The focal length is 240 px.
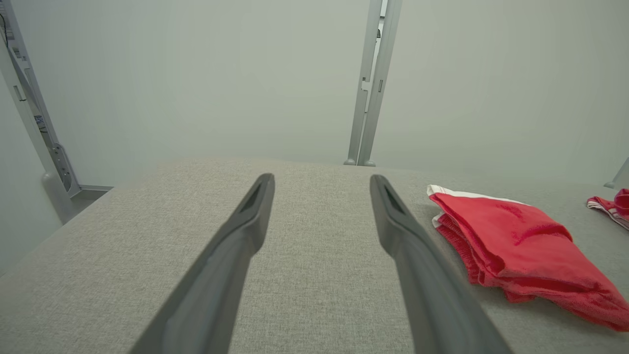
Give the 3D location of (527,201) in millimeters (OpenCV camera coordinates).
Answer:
(366, 56, 397)

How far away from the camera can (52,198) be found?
0.618m

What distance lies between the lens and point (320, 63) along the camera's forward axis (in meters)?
0.678

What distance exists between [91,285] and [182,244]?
0.284ft

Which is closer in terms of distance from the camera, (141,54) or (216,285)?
(216,285)

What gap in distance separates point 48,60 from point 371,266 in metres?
1.044

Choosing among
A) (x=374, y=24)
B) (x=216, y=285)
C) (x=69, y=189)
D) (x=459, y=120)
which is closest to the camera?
(x=216, y=285)

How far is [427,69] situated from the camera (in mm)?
678

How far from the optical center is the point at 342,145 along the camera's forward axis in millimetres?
793

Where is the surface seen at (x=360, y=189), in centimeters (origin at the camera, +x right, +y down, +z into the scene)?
(7.7, 3.3, 39.1)

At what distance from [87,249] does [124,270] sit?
7.0cm

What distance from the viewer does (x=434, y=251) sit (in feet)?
0.233

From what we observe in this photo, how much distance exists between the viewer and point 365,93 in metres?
0.716

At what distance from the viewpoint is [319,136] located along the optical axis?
2.550ft

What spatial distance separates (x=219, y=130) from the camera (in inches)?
30.33

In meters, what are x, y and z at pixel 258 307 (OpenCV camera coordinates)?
(-0.050, 0.124, 0.213)

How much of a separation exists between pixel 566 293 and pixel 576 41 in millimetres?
824

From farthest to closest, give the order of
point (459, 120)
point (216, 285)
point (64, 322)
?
point (459, 120)
point (64, 322)
point (216, 285)

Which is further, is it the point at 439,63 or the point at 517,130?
the point at 517,130

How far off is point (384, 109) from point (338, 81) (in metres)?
0.166

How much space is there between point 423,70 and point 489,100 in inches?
9.06

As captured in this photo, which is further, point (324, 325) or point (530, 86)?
point (530, 86)

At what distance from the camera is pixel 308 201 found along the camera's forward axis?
0.353 meters
